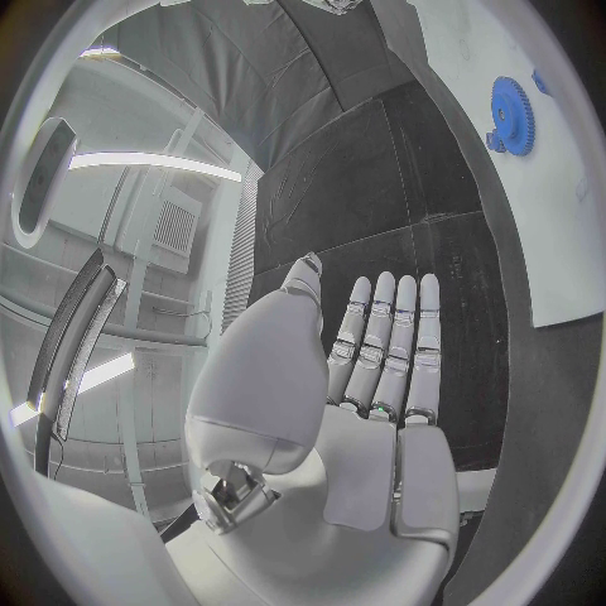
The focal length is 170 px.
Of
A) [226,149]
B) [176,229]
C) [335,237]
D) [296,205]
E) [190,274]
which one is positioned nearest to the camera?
[335,237]

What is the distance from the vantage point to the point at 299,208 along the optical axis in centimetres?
96.4

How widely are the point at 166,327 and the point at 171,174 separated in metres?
1.45

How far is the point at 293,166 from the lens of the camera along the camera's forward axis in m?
1.04

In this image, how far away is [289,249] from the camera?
983 millimetres

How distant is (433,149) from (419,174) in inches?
5.28

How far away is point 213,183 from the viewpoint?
8.038 feet

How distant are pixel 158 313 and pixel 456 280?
2669mm

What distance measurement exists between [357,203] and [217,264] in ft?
5.06

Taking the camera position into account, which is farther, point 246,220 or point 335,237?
point 246,220

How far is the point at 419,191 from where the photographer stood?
1.879 ft

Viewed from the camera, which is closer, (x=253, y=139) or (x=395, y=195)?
(x=395, y=195)

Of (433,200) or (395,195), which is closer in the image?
(433,200)

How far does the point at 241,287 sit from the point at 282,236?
46.2 cm

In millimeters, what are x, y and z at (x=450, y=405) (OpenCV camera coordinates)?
(466, 265, 407)

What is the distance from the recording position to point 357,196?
0.74 metres

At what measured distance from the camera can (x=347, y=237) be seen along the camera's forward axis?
76.4 centimetres

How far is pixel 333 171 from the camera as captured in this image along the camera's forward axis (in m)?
0.83

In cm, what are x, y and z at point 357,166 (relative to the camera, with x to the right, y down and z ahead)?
(26.3, -55.6, 74.9)

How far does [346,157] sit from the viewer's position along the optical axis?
0.79 metres

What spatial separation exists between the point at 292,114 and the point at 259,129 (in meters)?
0.27

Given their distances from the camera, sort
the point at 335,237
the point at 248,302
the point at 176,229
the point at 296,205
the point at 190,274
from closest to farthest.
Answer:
the point at 335,237 → the point at 296,205 → the point at 248,302 → the point at 176,229 → the point at 190,274

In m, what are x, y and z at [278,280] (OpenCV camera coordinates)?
(-0.158, -0.105, 0.990)
